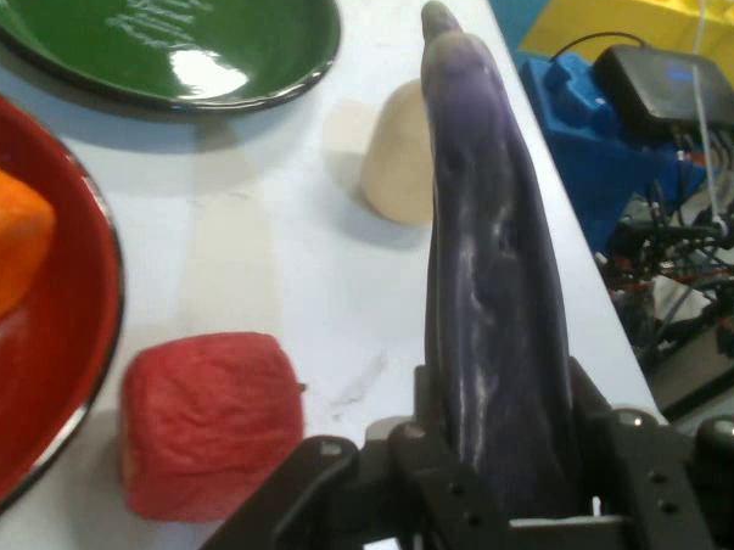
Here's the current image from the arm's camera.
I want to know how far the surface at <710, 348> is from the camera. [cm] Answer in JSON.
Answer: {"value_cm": 65}
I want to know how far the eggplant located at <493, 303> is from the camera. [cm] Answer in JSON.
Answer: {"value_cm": 17}
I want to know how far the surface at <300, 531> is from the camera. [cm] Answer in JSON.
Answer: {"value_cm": 12}
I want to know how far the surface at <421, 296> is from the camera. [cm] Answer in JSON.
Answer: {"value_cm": 41}
